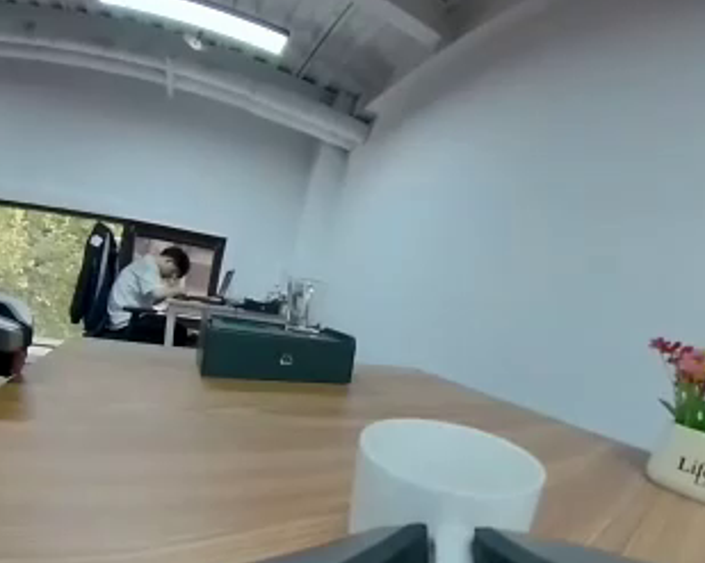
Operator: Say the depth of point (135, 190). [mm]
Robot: 3112 mm
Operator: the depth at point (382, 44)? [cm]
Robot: 263.0 cm
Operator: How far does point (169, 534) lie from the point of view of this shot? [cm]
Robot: 15.3 cm
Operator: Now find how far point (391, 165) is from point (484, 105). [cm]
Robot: 89.5 cm
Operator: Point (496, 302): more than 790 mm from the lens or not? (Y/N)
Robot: Y
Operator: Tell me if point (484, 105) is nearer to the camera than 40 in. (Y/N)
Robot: N
